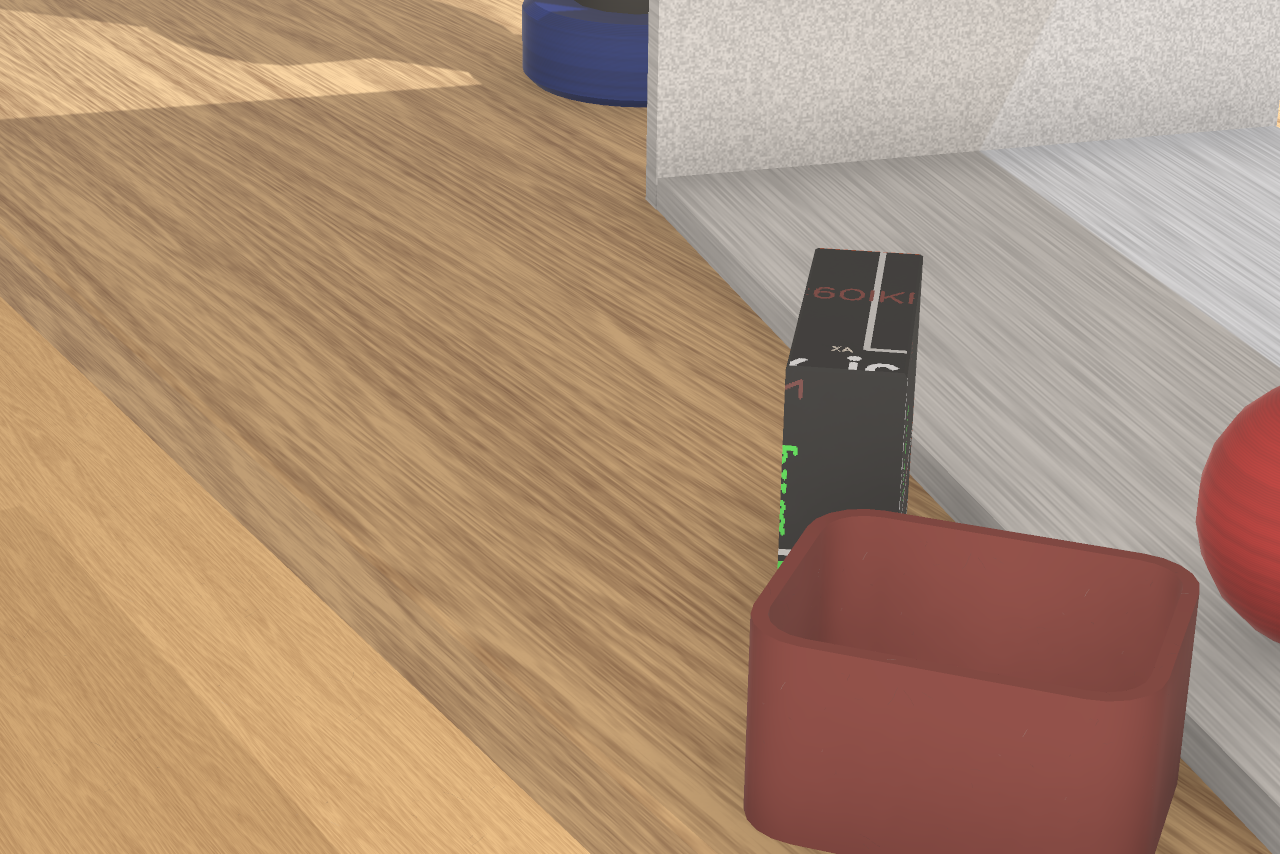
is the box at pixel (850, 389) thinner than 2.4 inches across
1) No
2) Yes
2
